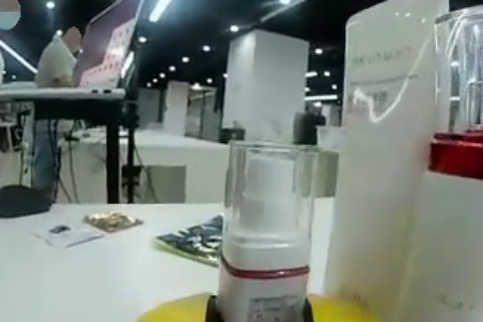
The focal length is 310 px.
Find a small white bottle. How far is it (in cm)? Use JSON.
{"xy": [269, 195], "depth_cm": 9.9}
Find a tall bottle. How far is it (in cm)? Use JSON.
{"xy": [482, 222], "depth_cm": 6.3}
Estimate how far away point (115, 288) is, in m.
0.207
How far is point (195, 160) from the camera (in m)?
1.906
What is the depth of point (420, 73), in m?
0.093
